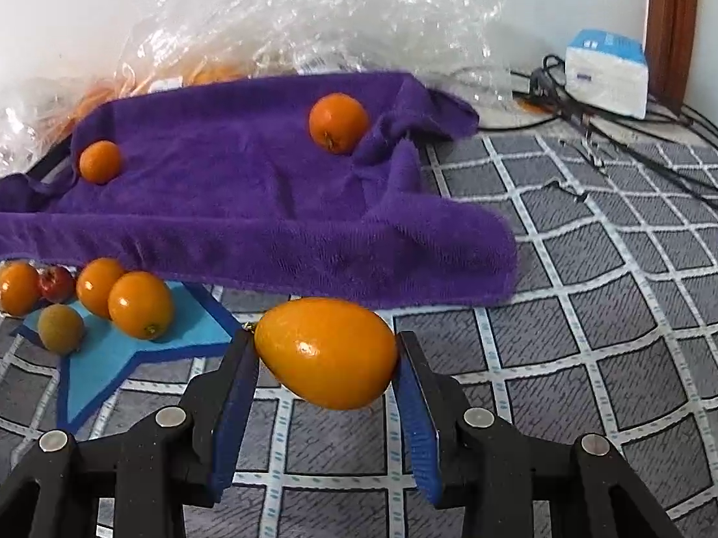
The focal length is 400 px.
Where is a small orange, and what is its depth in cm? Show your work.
Pixel: (340, 121)
Edges: (320, 145), (354, 98)
Size in pixels = √((354 - 320)² + (145 - 98)²) = 58 px
Real size ≈ 4.0 cm
Distance = focal length · real size / size in pixels = 400 · 4.0 / 58 = 27.6 cm
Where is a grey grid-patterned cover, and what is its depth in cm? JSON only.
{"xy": [625, 335], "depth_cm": 13.6}
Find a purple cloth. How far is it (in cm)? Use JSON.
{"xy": [224, 192], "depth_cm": 26.1}
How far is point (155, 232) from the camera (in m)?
0.193
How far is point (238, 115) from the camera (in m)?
0.350
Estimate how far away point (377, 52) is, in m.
0.357
